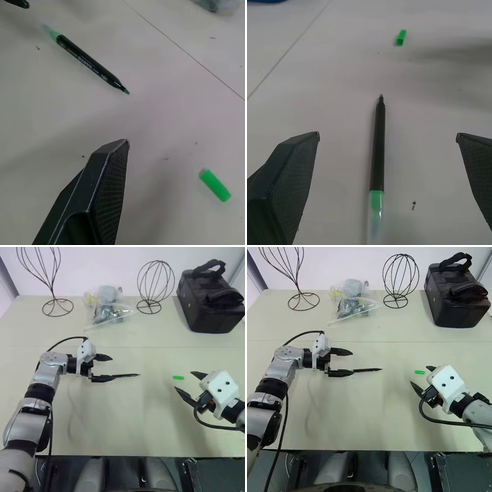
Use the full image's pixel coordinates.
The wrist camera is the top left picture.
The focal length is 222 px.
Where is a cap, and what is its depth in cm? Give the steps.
Position in the image: (214, 185)
Endpoints: (201, 170), (228, 199)
Size in the image = √((228 - 201)² + (199 - 170)²) = 40 px
True size ≈ 3.8 cm
Distance from the camera = focal length · true size / size in the image = 222 · 3.8 / 40 = 21.1 cm
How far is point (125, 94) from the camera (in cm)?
25.7
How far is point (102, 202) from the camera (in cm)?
6.4
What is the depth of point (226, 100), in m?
0.322
